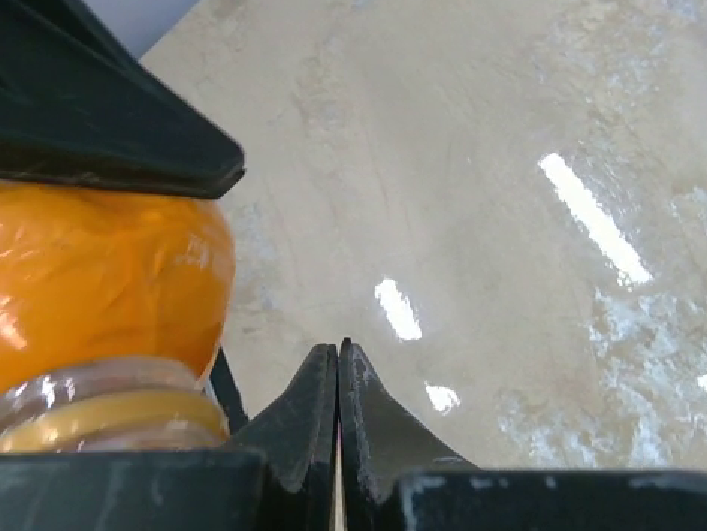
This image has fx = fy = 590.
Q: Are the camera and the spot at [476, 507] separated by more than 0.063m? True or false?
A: false
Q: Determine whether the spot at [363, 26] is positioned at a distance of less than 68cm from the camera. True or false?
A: true
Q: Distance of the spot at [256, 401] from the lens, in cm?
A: 46.4cm
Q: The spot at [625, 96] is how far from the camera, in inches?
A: 15.3in
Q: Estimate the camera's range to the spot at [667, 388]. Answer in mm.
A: 335mm
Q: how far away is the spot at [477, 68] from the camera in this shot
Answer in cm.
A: 44.5cm
